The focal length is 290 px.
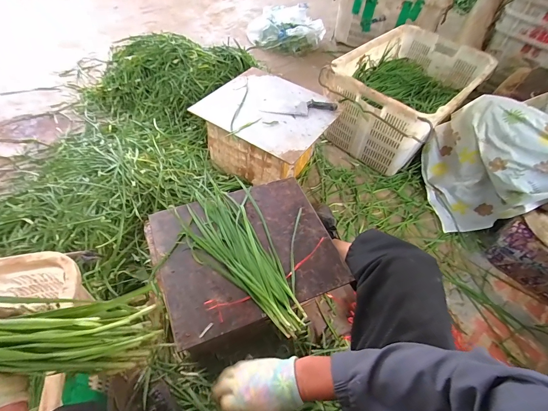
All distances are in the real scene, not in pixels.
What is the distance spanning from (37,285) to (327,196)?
991 millimetres

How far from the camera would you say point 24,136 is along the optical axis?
4.435 ft

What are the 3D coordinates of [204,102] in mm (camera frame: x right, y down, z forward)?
(-262, -392, 1108)

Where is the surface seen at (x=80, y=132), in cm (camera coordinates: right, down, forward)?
(-90.2, -34.0, 136.5)

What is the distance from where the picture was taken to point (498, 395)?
335 millimetres

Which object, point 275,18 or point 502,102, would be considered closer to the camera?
point 502,102

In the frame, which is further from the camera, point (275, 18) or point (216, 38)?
point (216, 38)

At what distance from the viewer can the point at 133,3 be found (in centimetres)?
223.2

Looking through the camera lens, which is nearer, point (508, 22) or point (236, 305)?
point (236, 305)

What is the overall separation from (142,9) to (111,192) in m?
1.897

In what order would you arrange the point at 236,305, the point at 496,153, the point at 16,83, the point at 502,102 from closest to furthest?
the point at 236,305
the point at 502,102
the point at 496,153
the point at 16,83

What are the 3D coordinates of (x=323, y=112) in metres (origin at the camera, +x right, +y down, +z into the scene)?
(0.179, -0.339, 1.068)

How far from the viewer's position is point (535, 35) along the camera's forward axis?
1.099 metres

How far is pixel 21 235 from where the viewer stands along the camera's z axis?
3.254 feet

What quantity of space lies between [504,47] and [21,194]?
2.067 m

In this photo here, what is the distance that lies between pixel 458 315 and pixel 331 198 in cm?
61.2

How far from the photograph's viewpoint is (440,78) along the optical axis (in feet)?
4.399

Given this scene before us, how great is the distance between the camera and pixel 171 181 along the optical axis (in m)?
1.141

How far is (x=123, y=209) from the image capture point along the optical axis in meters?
1.004

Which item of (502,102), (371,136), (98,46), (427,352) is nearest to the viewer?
(427,352)

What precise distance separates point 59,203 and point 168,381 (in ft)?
2.289

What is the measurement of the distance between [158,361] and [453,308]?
0.980 metres

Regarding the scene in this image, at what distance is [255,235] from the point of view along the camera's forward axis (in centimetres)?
78.0
